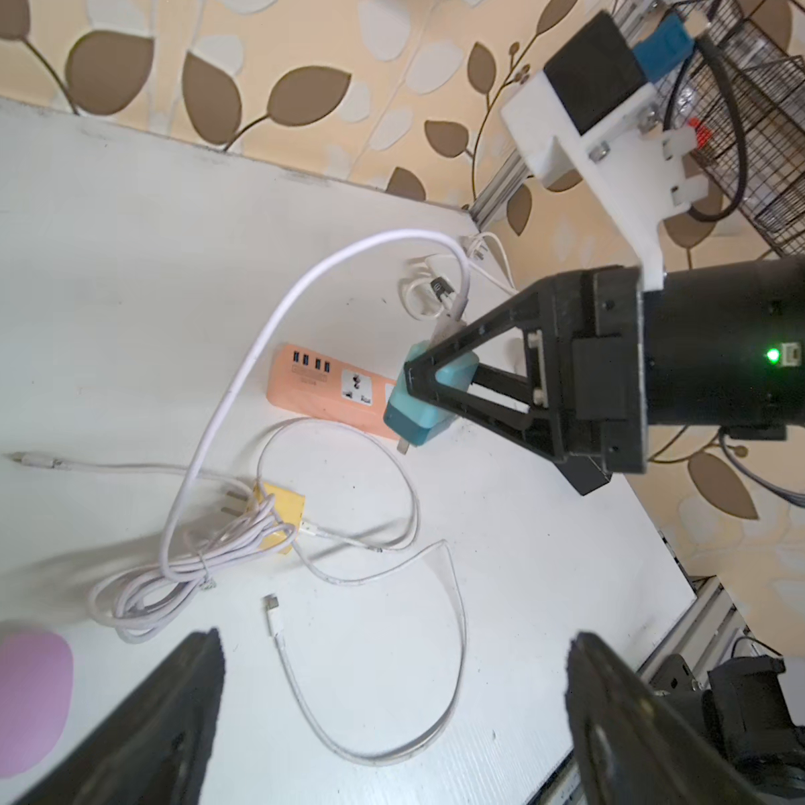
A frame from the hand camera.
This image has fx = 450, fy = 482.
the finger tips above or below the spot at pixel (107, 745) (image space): above
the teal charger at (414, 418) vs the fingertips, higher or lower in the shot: higher
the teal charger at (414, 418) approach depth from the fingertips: 14 cm
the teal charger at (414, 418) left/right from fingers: 1 cm right
